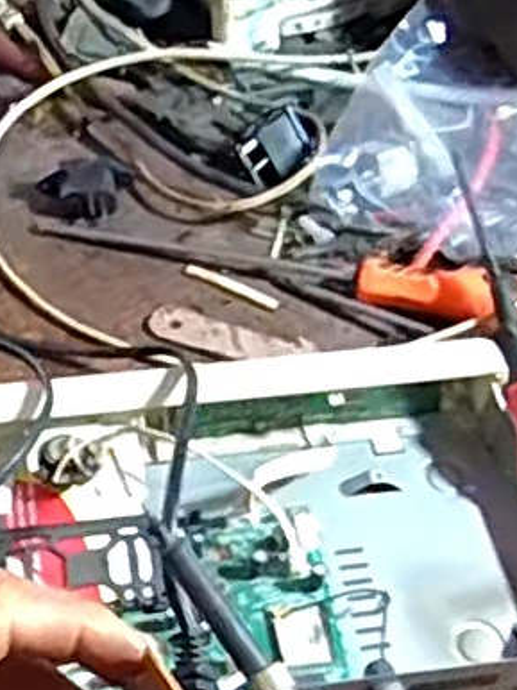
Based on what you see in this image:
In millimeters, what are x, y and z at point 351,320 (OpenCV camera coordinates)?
(42, -10, 506)

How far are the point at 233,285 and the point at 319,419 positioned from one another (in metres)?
0.089

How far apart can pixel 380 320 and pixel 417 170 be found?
0.083 meters

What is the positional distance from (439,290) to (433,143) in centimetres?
9.5

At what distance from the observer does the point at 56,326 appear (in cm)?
49.2

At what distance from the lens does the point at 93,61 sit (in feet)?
1.956

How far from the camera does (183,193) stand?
0.549 metres

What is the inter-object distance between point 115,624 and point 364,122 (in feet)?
1.147

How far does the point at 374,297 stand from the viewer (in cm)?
50.4

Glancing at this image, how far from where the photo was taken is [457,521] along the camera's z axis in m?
0.435

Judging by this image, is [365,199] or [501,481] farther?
[365,199]

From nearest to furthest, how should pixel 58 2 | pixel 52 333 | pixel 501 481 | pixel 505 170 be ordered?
1. pixel 501 481
2. pixel 52 333
3. pixel 505 170
4. pixel 58 2

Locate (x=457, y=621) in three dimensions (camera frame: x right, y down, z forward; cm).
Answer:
(7.6, 10.5, 40.3)

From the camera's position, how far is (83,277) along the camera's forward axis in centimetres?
51.4

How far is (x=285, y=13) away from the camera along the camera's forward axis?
0.629 meters

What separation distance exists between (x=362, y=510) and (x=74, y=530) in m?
0.117

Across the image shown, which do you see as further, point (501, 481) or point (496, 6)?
point (496, 6)

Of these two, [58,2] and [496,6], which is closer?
[496,6]

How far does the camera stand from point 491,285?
0.479m

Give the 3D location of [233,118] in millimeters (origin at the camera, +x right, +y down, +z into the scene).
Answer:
(-14, -118, 595)

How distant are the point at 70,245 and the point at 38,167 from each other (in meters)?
0.062

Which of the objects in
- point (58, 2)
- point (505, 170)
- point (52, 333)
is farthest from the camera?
point (58, 2)

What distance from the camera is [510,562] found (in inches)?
16.55
